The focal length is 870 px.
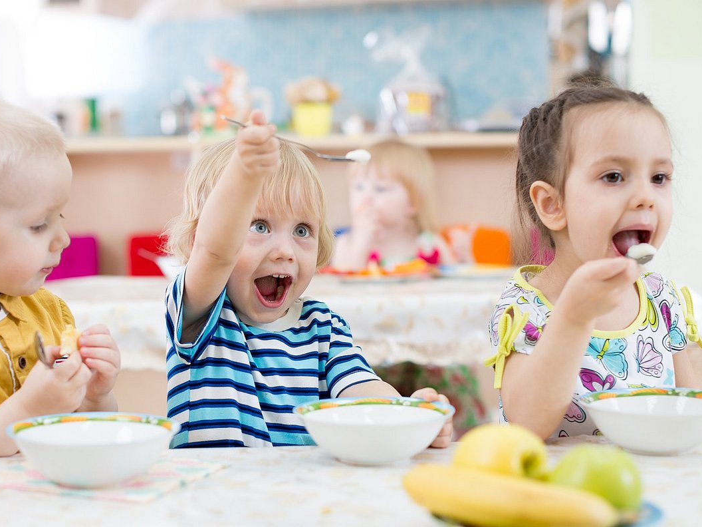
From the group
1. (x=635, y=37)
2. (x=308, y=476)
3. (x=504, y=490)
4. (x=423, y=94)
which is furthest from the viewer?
(x=423, y=94)

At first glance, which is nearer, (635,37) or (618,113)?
(618,113)

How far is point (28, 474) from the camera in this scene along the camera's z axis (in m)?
0.75

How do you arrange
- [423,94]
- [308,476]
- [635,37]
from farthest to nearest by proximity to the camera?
1. [423,94]
2. [635,37]
3. [308,476]

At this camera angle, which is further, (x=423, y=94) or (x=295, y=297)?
(x=423, y=94)

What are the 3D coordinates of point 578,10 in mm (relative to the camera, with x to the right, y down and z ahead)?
(921, -1029, 3601)

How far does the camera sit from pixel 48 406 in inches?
32.6

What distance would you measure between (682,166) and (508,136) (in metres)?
1.40

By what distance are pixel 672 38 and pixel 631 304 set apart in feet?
4.80

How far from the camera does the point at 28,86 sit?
4192 mm

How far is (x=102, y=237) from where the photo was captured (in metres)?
4.07

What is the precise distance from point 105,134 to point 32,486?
350 cm

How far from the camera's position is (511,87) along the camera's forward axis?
4.08 metres

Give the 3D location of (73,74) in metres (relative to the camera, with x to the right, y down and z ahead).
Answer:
(-1.36, -0.93, 4.20)

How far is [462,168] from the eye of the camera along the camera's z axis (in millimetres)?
3960

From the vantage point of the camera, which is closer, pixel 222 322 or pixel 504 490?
pixel 504 490

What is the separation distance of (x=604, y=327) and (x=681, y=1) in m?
1.57

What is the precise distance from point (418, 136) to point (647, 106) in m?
2.62

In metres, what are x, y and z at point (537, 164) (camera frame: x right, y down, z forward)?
(0.25, -0.13, 1.19)

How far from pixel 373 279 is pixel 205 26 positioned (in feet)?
7.79

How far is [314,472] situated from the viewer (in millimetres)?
763

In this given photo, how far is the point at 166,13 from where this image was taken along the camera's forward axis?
13.6 ft

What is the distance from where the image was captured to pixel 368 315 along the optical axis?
78.0 inches
